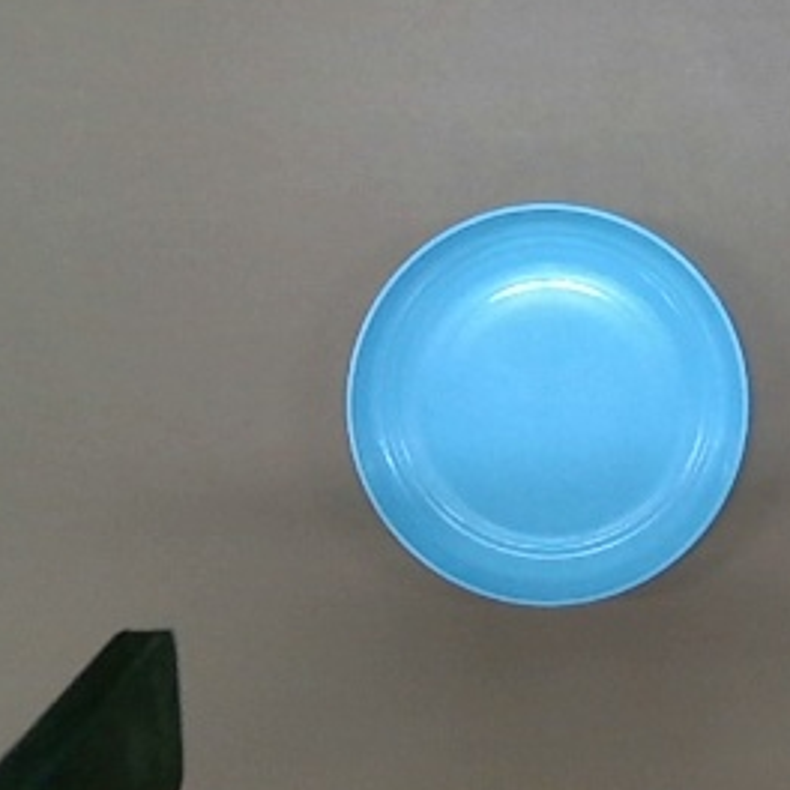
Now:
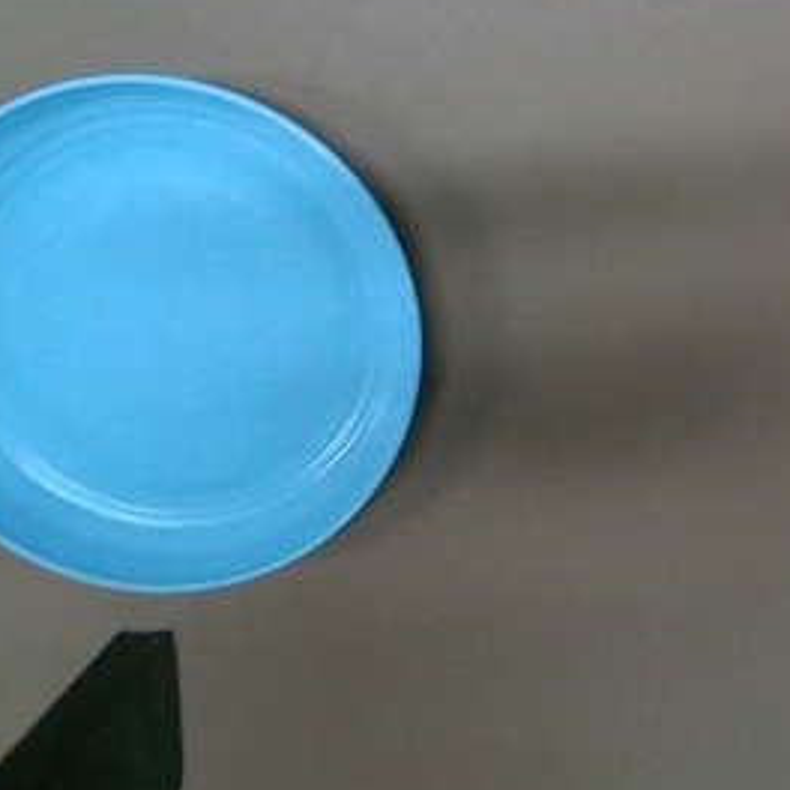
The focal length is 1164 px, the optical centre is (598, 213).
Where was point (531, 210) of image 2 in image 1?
out of view
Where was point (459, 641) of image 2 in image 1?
[741, 680]
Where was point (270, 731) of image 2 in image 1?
[581, 746]
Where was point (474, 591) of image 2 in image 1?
[757, 636]
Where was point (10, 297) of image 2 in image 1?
[437, 365]
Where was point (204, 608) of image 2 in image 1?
[542, 632]
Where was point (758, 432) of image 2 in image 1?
out of view
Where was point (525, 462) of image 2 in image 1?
out of view
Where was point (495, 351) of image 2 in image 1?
out of view
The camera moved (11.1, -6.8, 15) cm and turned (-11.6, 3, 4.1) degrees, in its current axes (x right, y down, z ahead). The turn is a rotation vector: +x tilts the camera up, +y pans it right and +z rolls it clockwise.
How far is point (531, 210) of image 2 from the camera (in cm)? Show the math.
In image 1: out of view, so can't triangulate
Depth ≈ 44.5 cm
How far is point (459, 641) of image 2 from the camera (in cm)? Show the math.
In image 1: (741, 680)
Lens distortion: small
Corrected for the turn = (741, 680) rotated by (11.6, -3, -4.1) degrees = (696, 414)
Shift in x = 696 − 459 = 237 px
Pixels from centre = 696 − 598 = 98 px
Depth = (focal length × move right − pixels from centre × move ahead) / shift = (1164 × 11.1 − 98 × 15) / 237 = (12920.4 − 1470) / 237 = 11450.4 / 237 = 48.3 cm
